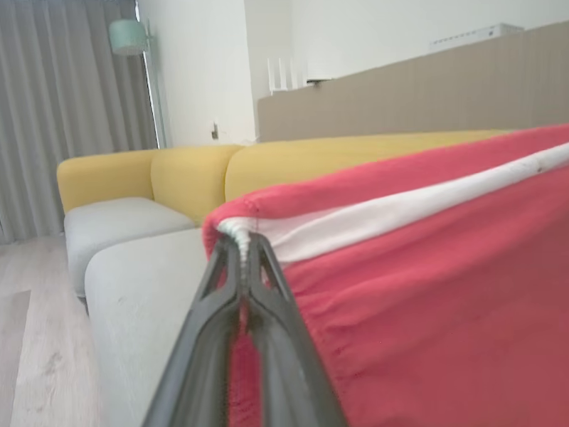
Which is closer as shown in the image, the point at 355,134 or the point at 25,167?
the point at 355,134

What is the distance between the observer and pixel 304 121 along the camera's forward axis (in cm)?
146.1

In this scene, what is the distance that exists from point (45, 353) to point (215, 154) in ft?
3.46

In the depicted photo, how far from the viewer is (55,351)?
1155 mm

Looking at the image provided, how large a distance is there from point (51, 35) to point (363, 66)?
2665 mm

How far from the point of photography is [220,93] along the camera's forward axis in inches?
78.31

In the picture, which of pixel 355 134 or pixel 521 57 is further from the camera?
pixel 355 134

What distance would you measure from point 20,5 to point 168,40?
4.239 ft

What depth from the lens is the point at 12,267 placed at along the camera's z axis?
200.9 cm

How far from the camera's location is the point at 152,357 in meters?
0.58

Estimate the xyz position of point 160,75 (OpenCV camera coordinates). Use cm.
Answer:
(-104.1, -116.7, 281.2)

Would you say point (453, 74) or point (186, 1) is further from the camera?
point (186, 1)

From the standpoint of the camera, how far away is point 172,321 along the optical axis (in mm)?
676

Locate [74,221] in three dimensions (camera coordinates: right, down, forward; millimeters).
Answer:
(-1121, 43, 1725)

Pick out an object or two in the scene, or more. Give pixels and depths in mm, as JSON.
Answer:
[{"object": "teal shade", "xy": [126, 37], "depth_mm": 2485}]

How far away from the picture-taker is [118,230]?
1432 mm

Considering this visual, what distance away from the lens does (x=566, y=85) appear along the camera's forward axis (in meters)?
0.77

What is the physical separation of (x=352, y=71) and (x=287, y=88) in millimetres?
360
